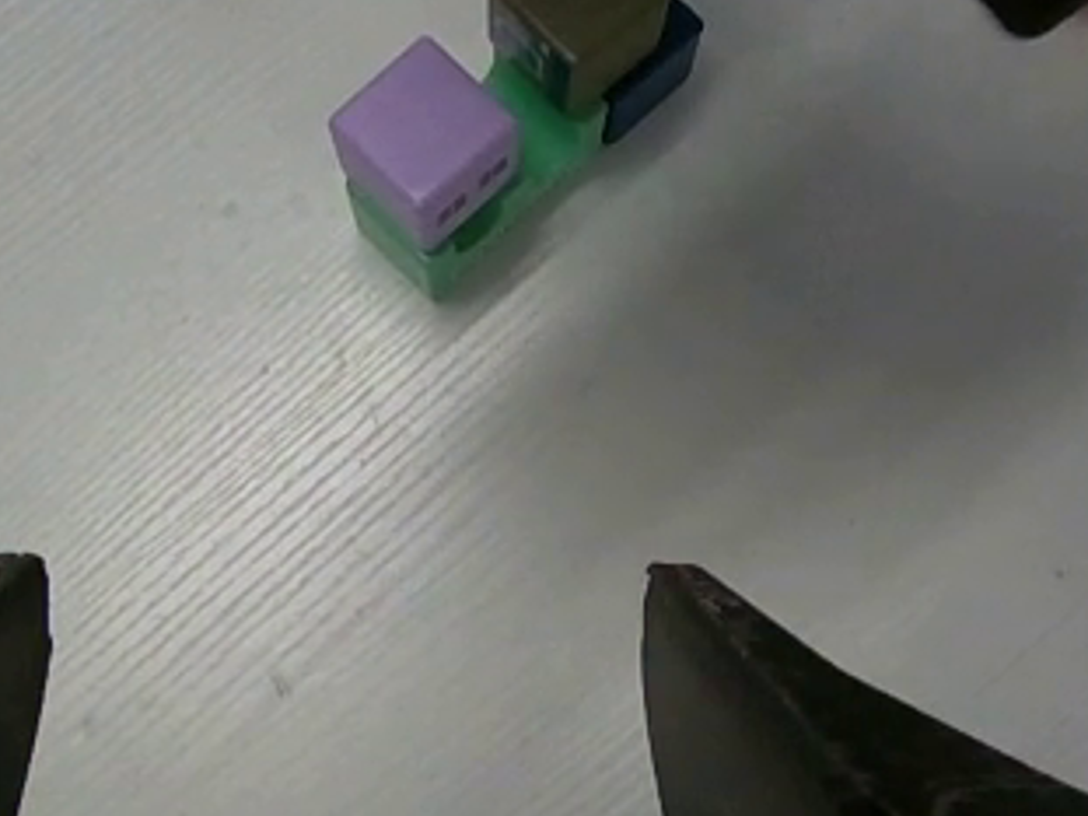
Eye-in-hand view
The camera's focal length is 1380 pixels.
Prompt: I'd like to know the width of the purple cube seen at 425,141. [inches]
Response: 1.4 inches

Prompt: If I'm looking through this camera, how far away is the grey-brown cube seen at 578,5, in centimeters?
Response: 29.6 centimeters

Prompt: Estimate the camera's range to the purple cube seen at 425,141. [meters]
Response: 0.292 meters

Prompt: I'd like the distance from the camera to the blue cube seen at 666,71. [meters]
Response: 0.330 meters

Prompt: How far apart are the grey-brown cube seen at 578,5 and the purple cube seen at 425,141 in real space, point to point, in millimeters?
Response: 45 millimeters

